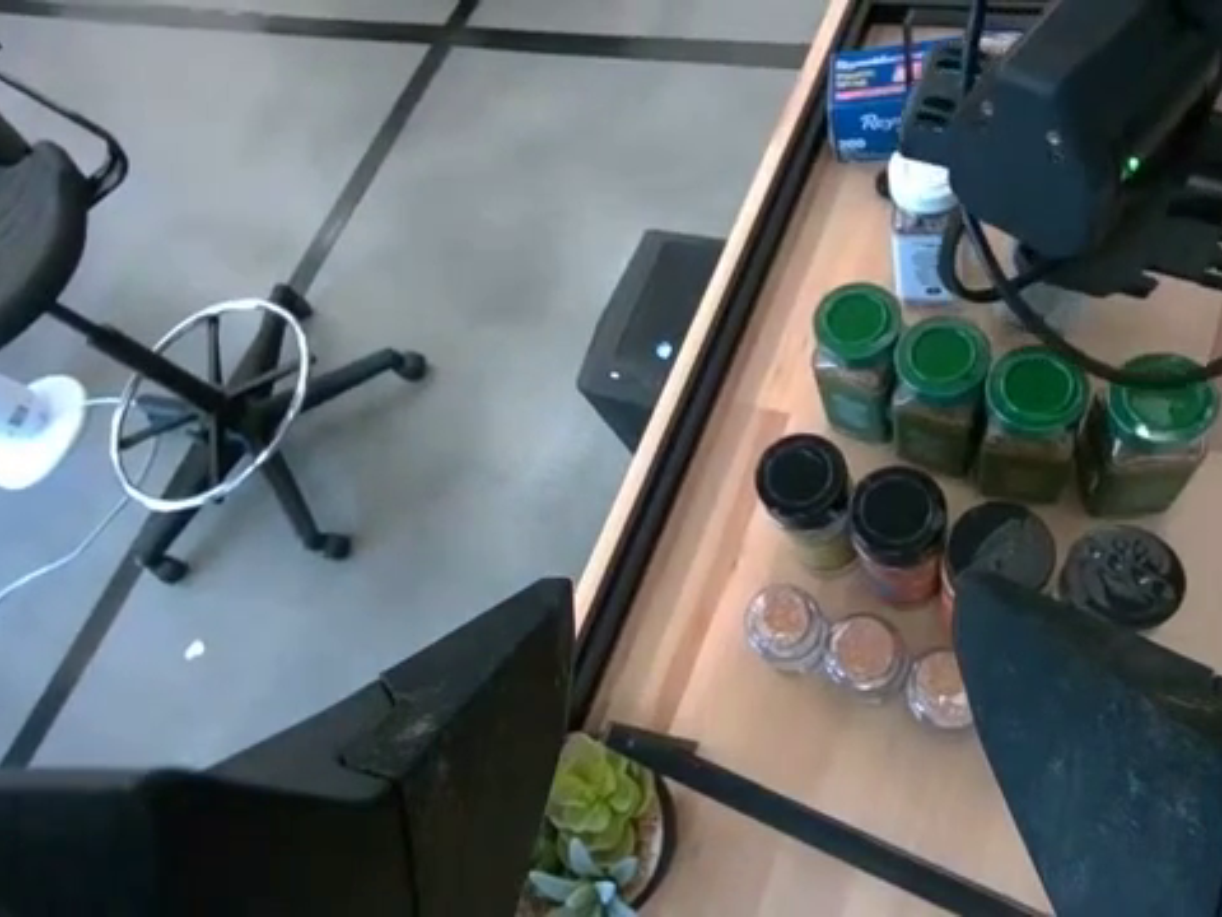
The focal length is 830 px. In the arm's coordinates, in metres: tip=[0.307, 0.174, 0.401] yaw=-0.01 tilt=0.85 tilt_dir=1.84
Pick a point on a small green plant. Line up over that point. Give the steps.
Small green plant: at (602, 798)
Where the gripper would land: (917, 802)
Gap right in the picture ≈ -0.158 m
Gap up in the picture ≈ 0.004 m
Picture right, in the arm's axes = (cos(yaw), sin(yaw)) = (cos(-0.01), sin(-0.01)) = (1.000, -0.010)
Picture up, in the arm's axes = (-sin(yaw), cos(yaw)) = (0.010, 1.000)
Move = gap right × picture right + gap up × picture up = -0.158 × (1.000, -0.010) + 0.004 × (0.010, 1.000) = (-0.158, 0.006) m
Goal = tip + move = (0.307, 0.174) + (-0.158, 0.006) = (0.149, 0.180) m
Length of the move = √((-0.158)² + 0.006²) = 0.158 m
Lined up before the move (within 0.02 m)? 0.158 ≥ 0.02, so no
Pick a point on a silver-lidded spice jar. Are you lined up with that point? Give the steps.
Silver-lidded spice jar: at (787, 625)
Where the gripper would land: (917, 802)
Gap right in the picture ≈ -0.049 m
Gap up in the picture ≈ 0.080 m
Picture right, in the arm's axes = (cos(yaw), sin(yaw)) = (cos(-0.01), sin(-0.01)) = (1.000, -0.010)
Picture up, in the arm's axes = (-sin(yaw), cos(yaw)) = (0.010, 1.000)
Move = gap right × picture right + gap up × picture up = -0.049 × (1.000, -0.010) + 0.080 × (0.010, 1.000) = (-0.048, 0.080) m
Goal = tip + move = (0.307, 0.174) + (-0.048, 0.080) = (0.259, 0.254) m
Length of the move = √((-0.048)² + 0.080²) = 0.093 m
Lined up (within 0.02 m)? 0.093 ≥ 0.02, so no
